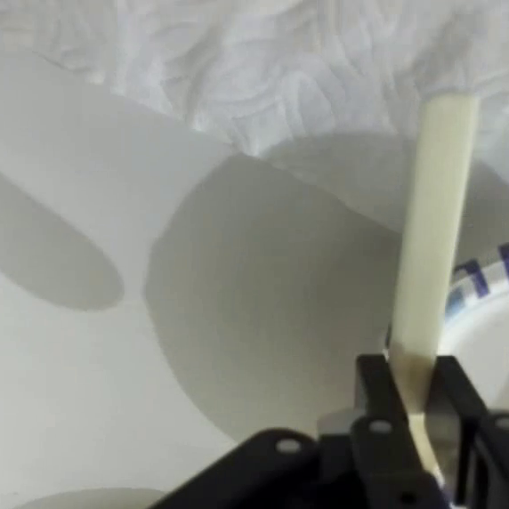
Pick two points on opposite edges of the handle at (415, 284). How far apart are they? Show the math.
Real size ≈ 1.2 cm
Opposite edges: (396, 283), (449, 288)
Apparent size = √((449 - 396)² + (288 - 283)²) = 53 px
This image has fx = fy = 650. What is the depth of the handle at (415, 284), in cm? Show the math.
Distance from the camera = focal length × real size / apparent size = 650 × 1.2 / 53 = 14.7 cm
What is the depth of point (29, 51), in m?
0.220
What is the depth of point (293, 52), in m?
0.210
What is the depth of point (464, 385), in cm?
15.0
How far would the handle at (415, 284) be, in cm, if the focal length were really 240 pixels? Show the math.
Distance from the camera = focal length × real size / apparent size = 240 × 1.2 / 53 = 5.4 cm
